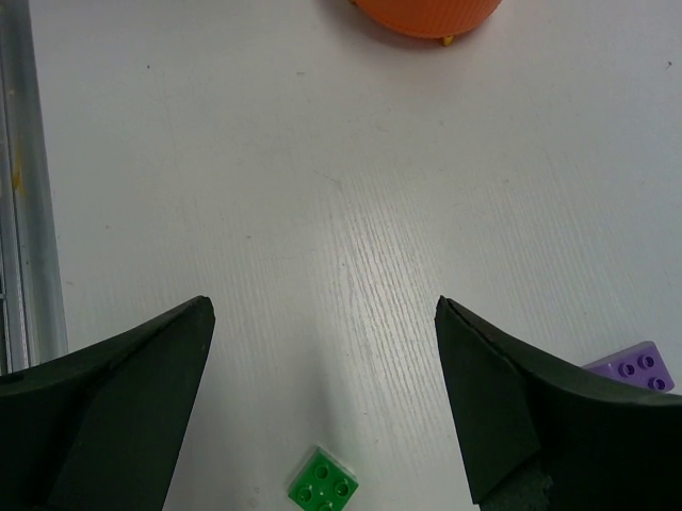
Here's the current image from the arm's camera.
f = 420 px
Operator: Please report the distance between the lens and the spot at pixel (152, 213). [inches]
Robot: 12.1 inches
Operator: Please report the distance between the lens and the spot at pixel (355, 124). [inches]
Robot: 13.2 inches
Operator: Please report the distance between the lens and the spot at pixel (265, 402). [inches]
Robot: 11.1 inches
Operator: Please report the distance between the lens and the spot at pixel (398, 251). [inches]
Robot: 12.3 inches
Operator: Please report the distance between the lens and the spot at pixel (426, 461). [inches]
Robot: 11.0 inches
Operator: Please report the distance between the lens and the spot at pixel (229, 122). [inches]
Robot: 12.9 inches
